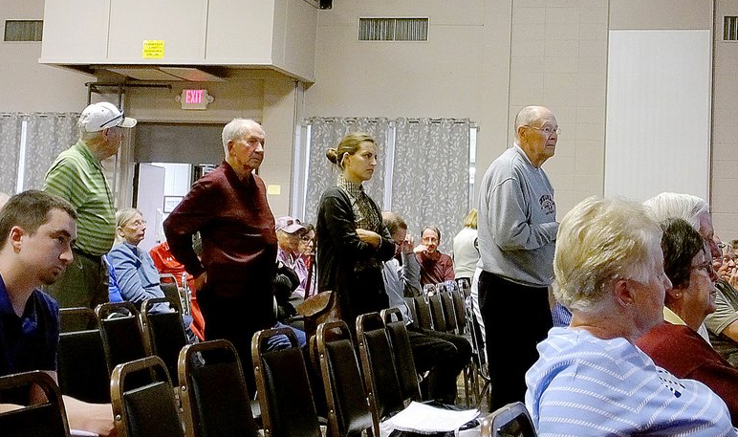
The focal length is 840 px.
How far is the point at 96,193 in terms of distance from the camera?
324 centimetres

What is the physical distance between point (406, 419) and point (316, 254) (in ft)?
3.07

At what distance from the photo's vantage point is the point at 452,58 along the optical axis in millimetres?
8269

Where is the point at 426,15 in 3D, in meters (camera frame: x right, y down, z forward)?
(0.57, -2.01, 8.35)

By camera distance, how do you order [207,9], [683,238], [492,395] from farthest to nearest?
[207,9] → [492,395] → [683,238]

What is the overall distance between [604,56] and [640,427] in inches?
280

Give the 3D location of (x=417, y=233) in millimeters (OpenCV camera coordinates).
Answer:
(469, 148, 8172)

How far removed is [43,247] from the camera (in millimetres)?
1885

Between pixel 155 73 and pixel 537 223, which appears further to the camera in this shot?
pixel 155 73

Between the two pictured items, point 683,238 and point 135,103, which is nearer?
point 683,238

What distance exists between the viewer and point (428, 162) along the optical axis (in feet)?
27.0

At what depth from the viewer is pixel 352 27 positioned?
333 inches

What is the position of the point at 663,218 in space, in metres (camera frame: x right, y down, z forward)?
(0.73, 0.00, 2.08)

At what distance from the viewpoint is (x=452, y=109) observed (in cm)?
825

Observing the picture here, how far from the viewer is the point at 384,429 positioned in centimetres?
251

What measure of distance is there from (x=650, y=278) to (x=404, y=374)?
160 cm

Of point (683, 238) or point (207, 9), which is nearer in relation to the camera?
point (683, 238)

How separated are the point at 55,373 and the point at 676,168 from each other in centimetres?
693

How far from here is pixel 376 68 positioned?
27.5 ft

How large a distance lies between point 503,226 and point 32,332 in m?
1.78

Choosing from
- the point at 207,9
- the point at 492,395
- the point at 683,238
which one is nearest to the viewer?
the point at 683,238

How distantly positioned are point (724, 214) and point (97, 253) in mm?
6208

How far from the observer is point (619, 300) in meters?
1.44
